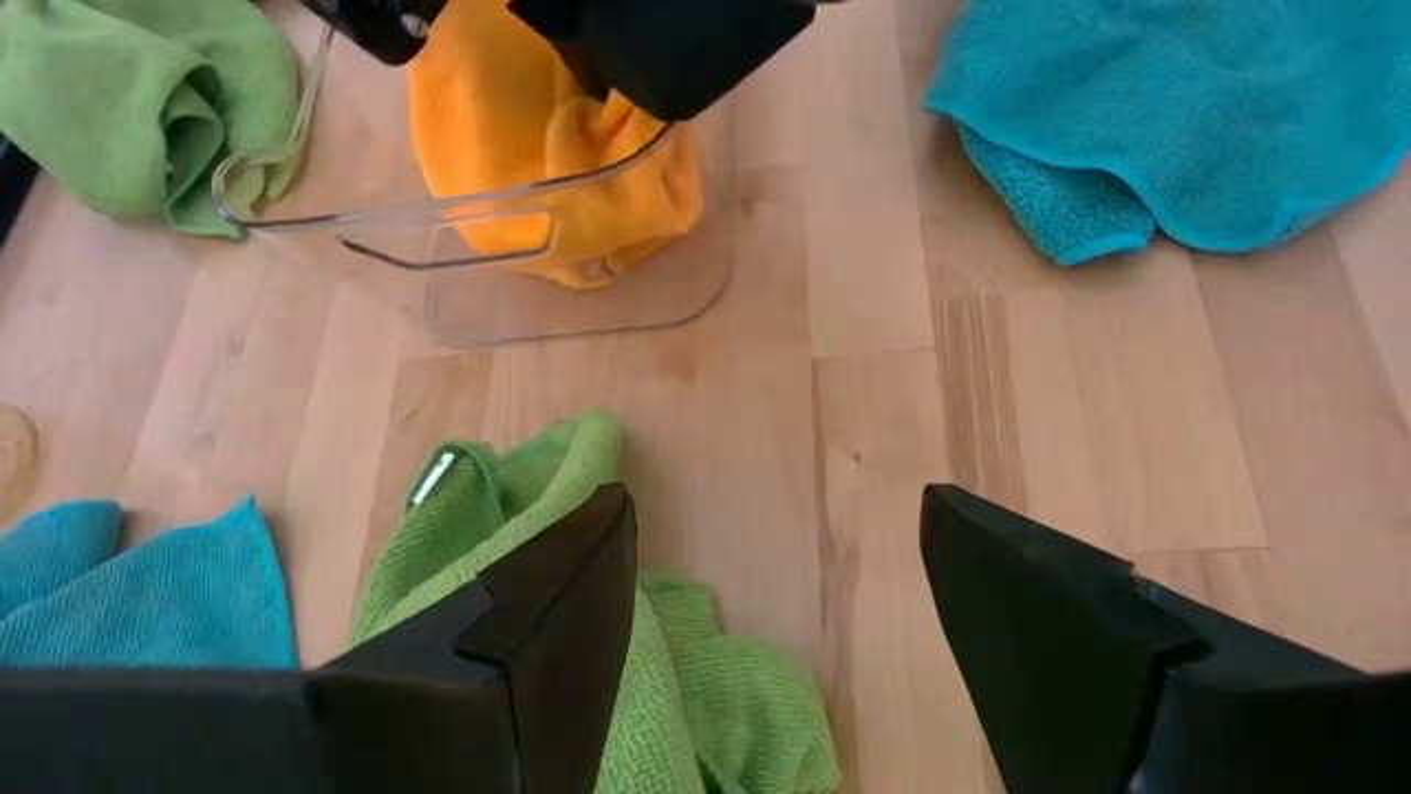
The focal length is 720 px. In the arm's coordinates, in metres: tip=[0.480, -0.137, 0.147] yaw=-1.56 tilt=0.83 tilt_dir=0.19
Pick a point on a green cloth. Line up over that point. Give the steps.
Green cloth: at (717, 728)
Where the gripper would land: (827, 653)
Gap right in the image ≈ -0.030 m
Gap up in the image ≈ -0.025 m
Image right, in the arm's axes = (cos(yaw), sin(yaw)) = (cos(-1.56), sin(-1.56)) = (0.011, -1.000)
Image up, in the arm's axes = (-sin(yaw), cos(yaw)) = (1.000, 0.011)
Move = gap right × image right + gap up × image up = -0.030 × (0.011, -1.000) + (-0.025) × (1.000, 0.011) = (-0.025, 0.030) m
Goal = tip + move = (0.480, -0.137) + (-0.025, 0.030) = (0.455, -0.107) m
Distance to move = √((-0.025)² + 0.030²) = 0.039 m
Lined up before the move (within 0.02 m)? 0.039 ≥ 0.02, so no
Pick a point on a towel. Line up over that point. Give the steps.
Towel: at (1198, 120)
Where the gripper would land: (827, 653)
Gap right in the image ≈ 0.150 m
Gap up in the image ≈ 0.175 m
Image right, in the arm's axes = (cos(yaw), sin(yaw)) = (cos(-1.56), sin(-1.56)) = (0.011, -1.000)
Image up, in the arm's axes = (-sin(yaw), cos(yaw)) = (1.000, 0.011)
Move = gap right × image right + gap up × image up = 0.150 × (0.011, -1.000) + 0.175 × (1.000, 0.011) = (0.177, -0.148) m
Goal = tip + move = (0.480, -0.137) + (0.177, -0.148) = (0.657, -0.285) m
Distance to move = √(0.177² + (-0.148)²) = 0.231 m
Lined up before the move (within 0.02 m)? 0.231 ≥ 0.02, so no
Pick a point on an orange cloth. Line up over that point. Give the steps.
Orange cloth: at (512, 129)
Where the gripper would land: (827, 653)
Gap right in the image ≈ -0.109 m
Gap up in the image ≈ 0.198 m
Image right, in the arm's axes = (cos(yaw), sin(yaw)) = (cos(-1.56), sin(-1.56)) = (0.011, -1.000)
Image up, in the arm's axes = (-sin(yaw), cos(yaw)) = (1.000, 0.011)
Move = gap right × image right + gap up × image up = -0.109 × (0.011, -1.000) + 0.198 × (1.000, 0.011) = (0.197, 0.111) m
Goal = tip + move = (0.480, -0.137) + (0.197, 0.111) = (0.677, -0.026) m
Distance to move = √(0.197² + 0.111²) = 0.226 m
Lined up before the move (within 0.02 m)? 0.226 ≥ 0.02, so no
